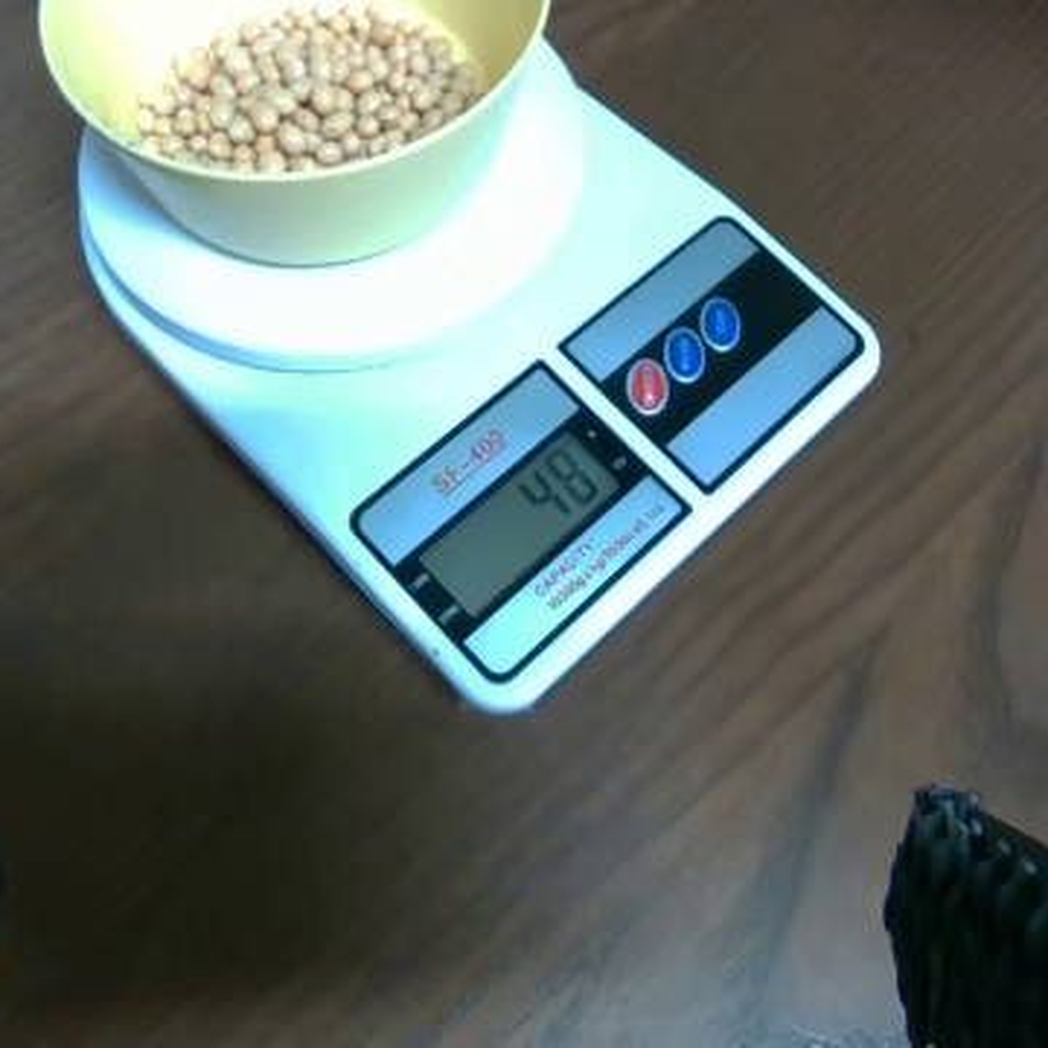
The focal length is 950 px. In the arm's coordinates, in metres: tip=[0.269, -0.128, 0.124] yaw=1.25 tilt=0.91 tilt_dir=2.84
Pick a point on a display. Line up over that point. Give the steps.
Display: at (554, 493)
Where the gripper would land: (458, 930)
Offset right in the picture ~ 0.024 m
Offset up in the picture ~ 0.100 m
Picture right, in the arm's axes = (cos(yaw), sin(yaw)) = (cos(1.25), sin(1.25)) = (0.315, 0.949)
Picture up, in the arm's axes = (-sin(yaw), cos(yaw)) = (-0.949, 0.315)
Move = offset right * picture right + offset up * picture up = 0.024 * (0.315, 0.949) + 0.100 * (-0.949, 0.315) = (-0.087, 0.054) m
Goal = tip + move = (0.269, -0.128) + (-0.087, 0.054) = (0.182, -0.074) m
Length of the move = sqrt((-0.087)**2 + 0.054**2) = 0.102 m
Lined up before moving (within 0.02 m)? 0.102 >= 0.02, so no
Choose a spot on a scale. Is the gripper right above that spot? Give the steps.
Scale: at (522, 394)
Where the gripper would land: (458, 930)
Offset right in the picture ~ 0.016 m
Offset up in the picture ~ 0.126 m
Picture right, in the arm's axes = (cos(yaw), sin(yaw)) = (cos(1.25), sin(1.25)) = (0.315, 0.949)
Picture up, in the arm's axes = (-sin(yaw), cos(yaw)) = (-0.949, 0.315)
Move = offset right * picture right + offset up * picture up = 0.016 * (0.315, 0.949) + 0.126 * (-0.949, 0.315) = (-0.115, 0.055) m
Goal = tip + move = (0.269, -0.128) + (-0.115, 0.055) = (0.154, -0.073) m
Length of the move = sqrt((-0.115)**2 + 0.055**2) = 0.127 m
Lined up (within 0.02 m)? 0.127 >= 0.02, so no
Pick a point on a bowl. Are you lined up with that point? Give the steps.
Bowl: at (330, 216)
Where the gripper would land: (458, 930)
Offset right in the picture ~ -0.028 m
Offset up in the picture ~ 0.145 m
Picture right, in the arm's axes = (cos(yaw), sin(yaw)) = (cos(1.25), sin(1.25)) = (0.315, 0.949)
Picture up, in the arm's axes = (-sin(yaw), cos(yaw)) = (-0.949, 0.315)
Move = offset right * picture right + offset up * picture up = -0.028 * (0.315, 0.949) + 0.145 * (-0.949, 0.315) = (-0.146, 0.019) m
Goal = tip + move = (0.269, -0.128) + (-0.146, 0.019) = (0.123, -0.109) m
Length of the move = sqrt((-0.146)**2 + 0.019**2) = 0.147 m
Lined up (within 0.02 m)? 0.147 >= 0.02, so no
